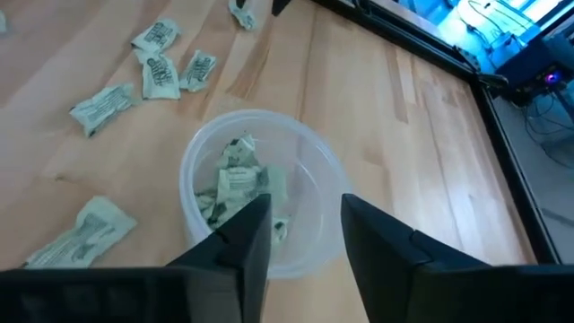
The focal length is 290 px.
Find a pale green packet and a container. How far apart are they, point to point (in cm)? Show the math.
Pale green packet: pixel (160, 88), depth: about 27.1 cm
Container: pixel (291, 148), depth: about 21.1 cm
Difference in the image plane: about 13.4 cm
Depth difference = 27.1 - 21.1 = 6.0 cm
Distance = sqrt(difference in the image plane^2 + depth difference^2) = sqrt(13.4^2 + 6.0^2) = 14.7 cm
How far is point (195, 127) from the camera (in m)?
0.269
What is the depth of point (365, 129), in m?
0.370
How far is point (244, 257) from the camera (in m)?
0.063
